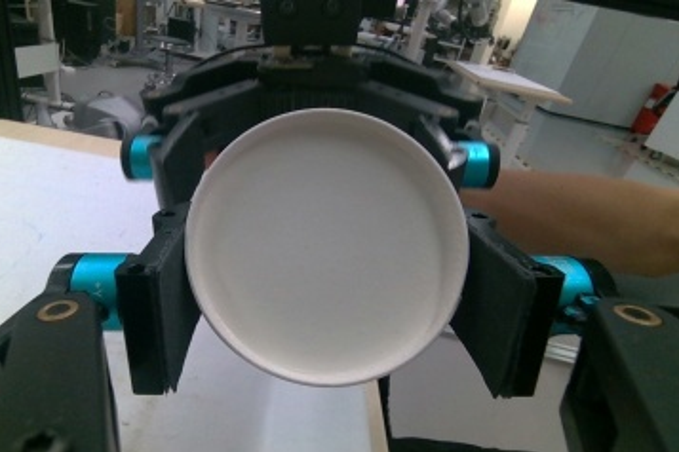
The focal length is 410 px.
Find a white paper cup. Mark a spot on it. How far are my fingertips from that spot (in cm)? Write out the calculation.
Where the fingertips would meet: at (316, 255), depth ≈ 11.4 cm
White paper cup: at (328, 242), depth ≈ 8.9 cm
Forward = object depth - fingertip depth = 8.9 - 11.4 = -2.5 cm
Right of the fingertips ≈ 0.0 cm
Down from the fingertips ≈ -0.4 cm
Distance = sqrt(forward^2 + right^2 + down^2) = sqrt((-2.5)^2 + 0.0^2 + (-0.4)^2) = 2.5 cm
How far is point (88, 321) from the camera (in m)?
0.066
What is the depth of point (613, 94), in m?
4.171
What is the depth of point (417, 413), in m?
1.073
